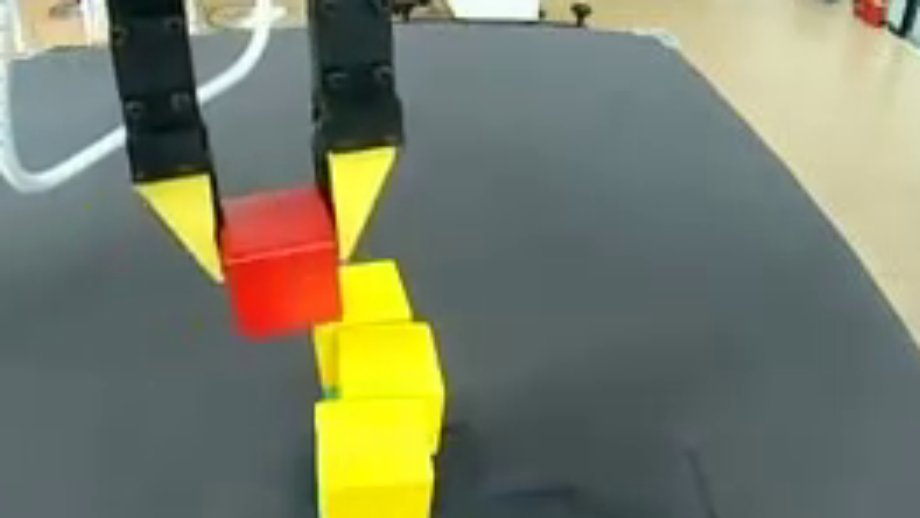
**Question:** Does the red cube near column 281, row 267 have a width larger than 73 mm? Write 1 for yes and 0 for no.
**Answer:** 0

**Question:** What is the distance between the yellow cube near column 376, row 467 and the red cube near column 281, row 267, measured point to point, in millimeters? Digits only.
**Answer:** 60

